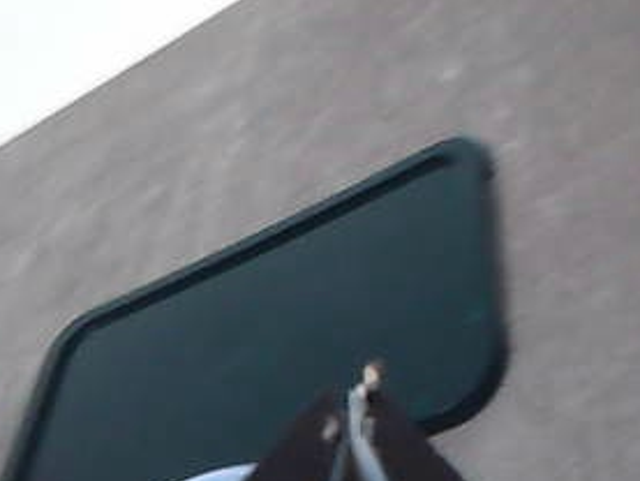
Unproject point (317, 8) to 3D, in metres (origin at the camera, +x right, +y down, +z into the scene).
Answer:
(-0.002, -0.159, 0.707)

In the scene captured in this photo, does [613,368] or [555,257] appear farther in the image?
[555,257]

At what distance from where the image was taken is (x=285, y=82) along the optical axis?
0.655 meters

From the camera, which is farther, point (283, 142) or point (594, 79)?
point (283, 142)

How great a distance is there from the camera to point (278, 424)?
41.8cm

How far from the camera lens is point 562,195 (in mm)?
417

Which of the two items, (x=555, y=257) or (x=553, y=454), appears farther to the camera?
(x=555, y=257)

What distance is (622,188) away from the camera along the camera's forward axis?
0.400 m

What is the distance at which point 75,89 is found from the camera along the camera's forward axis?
88.4 centimetres

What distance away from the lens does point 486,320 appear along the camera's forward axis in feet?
1.253

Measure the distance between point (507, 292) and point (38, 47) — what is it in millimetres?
583

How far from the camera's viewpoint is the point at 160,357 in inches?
19.93

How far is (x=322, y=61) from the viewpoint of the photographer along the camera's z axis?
0.641 m

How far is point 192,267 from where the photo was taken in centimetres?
53.9

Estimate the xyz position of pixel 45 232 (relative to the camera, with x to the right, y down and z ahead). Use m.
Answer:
(-0.188, -0.006, 0.719)

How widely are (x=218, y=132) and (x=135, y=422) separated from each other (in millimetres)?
237

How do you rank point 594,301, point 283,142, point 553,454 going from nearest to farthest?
point 553,454 → point 594,301 → point 283,142

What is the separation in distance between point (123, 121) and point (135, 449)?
14.44 inches

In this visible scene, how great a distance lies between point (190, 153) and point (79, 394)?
19.2 cm

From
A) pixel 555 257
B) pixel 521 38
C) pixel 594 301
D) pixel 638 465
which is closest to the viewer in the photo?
pixel 638 465

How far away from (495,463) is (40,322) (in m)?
0.358

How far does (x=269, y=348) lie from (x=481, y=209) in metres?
0.111

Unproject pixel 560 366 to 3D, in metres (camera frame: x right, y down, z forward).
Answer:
(0.083, 0.043, 0.358)
